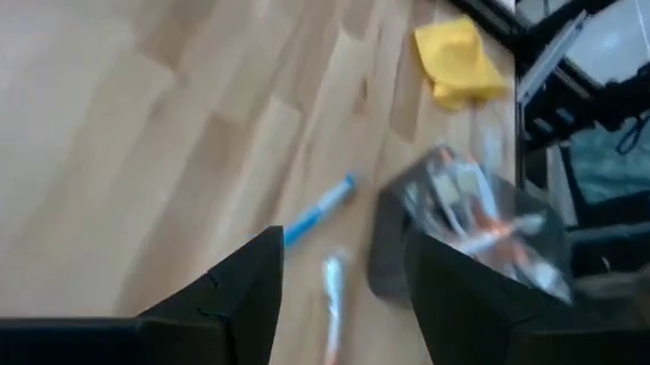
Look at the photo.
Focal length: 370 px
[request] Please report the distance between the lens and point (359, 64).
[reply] Around 45.2 centimeters.
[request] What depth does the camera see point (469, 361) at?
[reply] Around 7.1 centimeters.
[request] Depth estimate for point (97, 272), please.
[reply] Around 24.6 centimeters.
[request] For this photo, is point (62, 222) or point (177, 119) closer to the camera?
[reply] Point (62, 222).
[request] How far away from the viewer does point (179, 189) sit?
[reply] Around 29.3 centimeters.
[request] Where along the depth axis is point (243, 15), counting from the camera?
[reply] Around 38.5 centimeters.
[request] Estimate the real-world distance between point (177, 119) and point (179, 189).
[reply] Around 6.2 centimeters.
